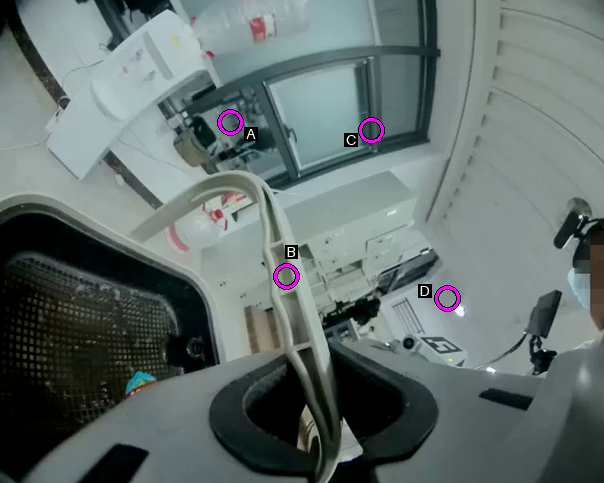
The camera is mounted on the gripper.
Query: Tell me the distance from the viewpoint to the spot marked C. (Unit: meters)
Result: 1.31 metres
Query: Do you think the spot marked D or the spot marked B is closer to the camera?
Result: The spot marked B
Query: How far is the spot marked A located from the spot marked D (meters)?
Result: 5.36 metres
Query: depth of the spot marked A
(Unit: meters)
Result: 1.25 metres
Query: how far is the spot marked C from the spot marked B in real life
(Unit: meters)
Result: 1.67 metres
